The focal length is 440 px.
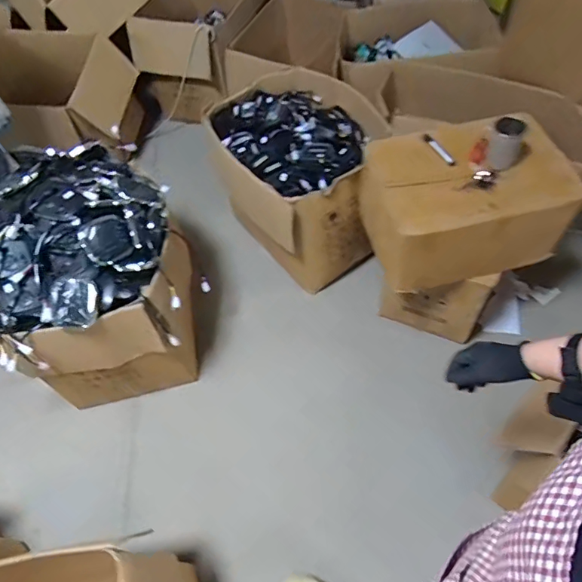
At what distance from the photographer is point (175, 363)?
4.497 ft

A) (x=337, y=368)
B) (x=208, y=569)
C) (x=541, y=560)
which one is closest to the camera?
(x=541, y=560)

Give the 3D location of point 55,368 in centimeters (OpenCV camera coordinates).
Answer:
(-64.9, 22.2, 124.8)

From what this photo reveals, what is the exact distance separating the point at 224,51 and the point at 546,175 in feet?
4.36

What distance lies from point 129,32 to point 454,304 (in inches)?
65.71

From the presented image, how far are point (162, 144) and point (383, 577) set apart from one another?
2.02 metres

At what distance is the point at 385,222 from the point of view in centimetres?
116.2

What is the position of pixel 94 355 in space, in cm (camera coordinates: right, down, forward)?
(-54.6, 18.8, 125.7)

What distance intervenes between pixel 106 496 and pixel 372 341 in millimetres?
1059

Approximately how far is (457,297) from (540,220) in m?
0.32

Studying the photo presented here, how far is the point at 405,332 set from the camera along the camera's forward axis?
1.63 metres

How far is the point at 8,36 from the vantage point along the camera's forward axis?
1.94m

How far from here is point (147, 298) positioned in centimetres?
116.8

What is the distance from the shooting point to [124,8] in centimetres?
189.0

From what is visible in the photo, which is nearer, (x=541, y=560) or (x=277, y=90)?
(x=541, y=560)

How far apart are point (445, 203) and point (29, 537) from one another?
1.53 m

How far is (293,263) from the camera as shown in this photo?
1555mm

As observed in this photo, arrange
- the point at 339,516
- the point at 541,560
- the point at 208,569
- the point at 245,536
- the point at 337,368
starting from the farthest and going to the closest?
1. the point at 337,368
2. the point at 339,516
3. the point at 245,536
4. the point at 208,569
5. the point at 541,560

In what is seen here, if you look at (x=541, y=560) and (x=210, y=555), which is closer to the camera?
(x=541, y=560)

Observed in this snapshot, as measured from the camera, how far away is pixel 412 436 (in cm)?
170.3

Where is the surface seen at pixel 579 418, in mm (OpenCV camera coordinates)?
(344, 151, 480)

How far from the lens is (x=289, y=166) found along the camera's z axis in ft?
4.98

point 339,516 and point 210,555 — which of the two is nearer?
point 210,555
